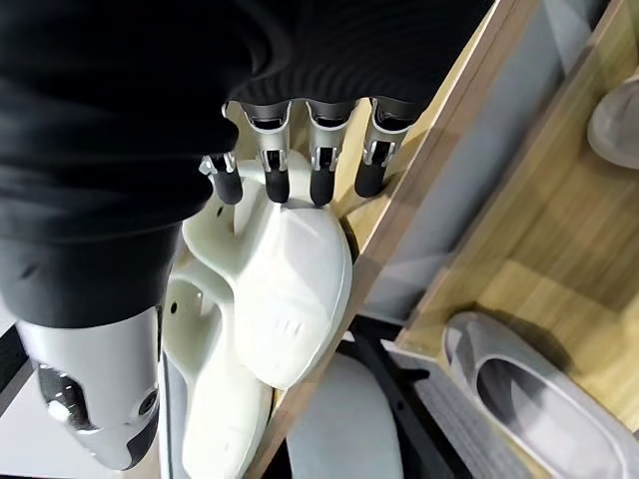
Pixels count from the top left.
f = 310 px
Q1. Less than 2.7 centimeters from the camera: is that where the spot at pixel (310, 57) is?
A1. No.

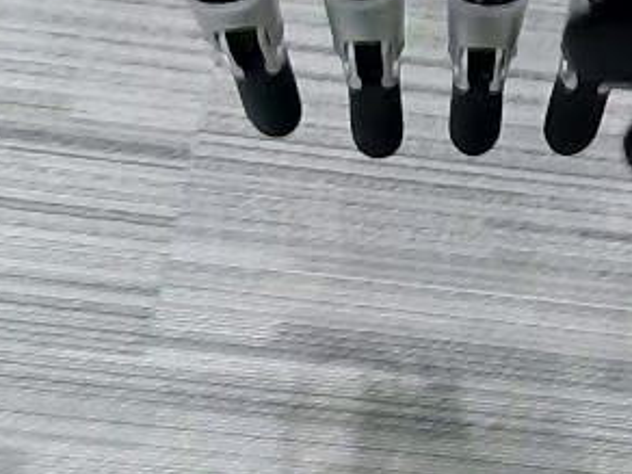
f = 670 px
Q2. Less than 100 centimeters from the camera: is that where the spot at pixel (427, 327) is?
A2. Yes.

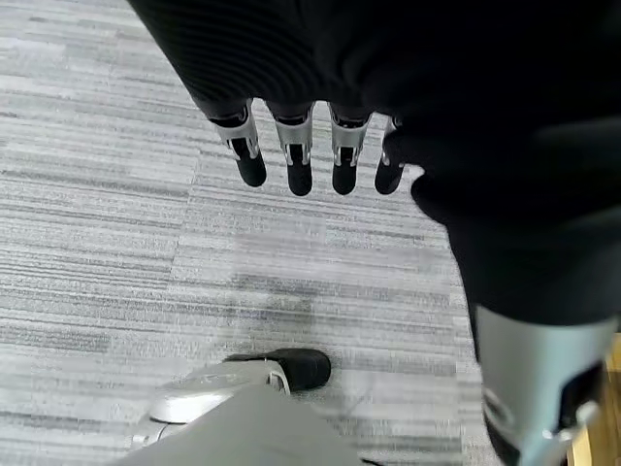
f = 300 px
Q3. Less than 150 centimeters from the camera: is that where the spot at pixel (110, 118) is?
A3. Yes.

